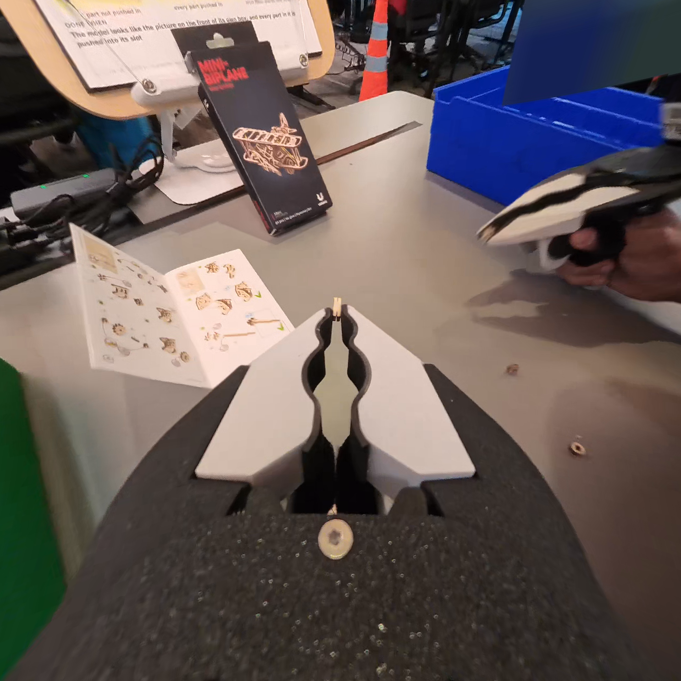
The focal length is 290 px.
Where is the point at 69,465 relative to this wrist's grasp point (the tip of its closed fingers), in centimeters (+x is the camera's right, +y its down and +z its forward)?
(-19.7, 10.5, 5.5)

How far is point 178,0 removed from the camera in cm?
29.4

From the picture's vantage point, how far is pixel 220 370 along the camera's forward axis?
0.823ft

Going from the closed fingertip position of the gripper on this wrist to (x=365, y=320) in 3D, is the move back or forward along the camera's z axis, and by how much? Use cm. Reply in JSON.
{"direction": "back", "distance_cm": 3.1}

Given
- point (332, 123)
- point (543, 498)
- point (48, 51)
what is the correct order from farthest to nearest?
1. point (332, 123)
2. point (48, 51)
3. point (543, 498)

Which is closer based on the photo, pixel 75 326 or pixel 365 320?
pixel 365 320

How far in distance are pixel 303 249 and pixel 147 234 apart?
0.203m

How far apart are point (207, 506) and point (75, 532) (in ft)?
0.697

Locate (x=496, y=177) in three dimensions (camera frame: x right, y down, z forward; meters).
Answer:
(0.218, -0.229, 0.400)

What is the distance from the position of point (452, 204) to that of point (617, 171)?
0.203 meters

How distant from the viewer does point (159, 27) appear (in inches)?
11.38

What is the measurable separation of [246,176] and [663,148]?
1.266 ft

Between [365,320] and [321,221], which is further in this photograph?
[321,221]

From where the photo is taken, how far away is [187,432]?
0.240 feet

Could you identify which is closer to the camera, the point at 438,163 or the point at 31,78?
the point at 438,163

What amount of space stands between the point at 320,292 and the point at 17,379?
0.275 metres

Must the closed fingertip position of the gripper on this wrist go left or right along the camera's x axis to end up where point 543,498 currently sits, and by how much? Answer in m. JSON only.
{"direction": "right", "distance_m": 0.043}

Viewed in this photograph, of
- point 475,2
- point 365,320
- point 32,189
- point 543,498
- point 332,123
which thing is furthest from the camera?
point 475,2

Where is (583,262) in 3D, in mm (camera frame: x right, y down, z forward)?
(224, -72, 264)

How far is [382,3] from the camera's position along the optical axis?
1.372 metres

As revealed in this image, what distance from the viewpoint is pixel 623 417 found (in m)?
0.235

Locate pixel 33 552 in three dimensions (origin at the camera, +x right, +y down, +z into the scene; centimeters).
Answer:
(-17.0, 11.7, 15.8)

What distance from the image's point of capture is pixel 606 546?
18.5 cm

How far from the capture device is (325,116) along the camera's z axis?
1.985 feet

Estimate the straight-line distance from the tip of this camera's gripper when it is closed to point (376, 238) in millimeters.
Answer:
248

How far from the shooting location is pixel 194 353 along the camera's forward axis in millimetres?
259

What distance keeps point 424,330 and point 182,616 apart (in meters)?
0.269
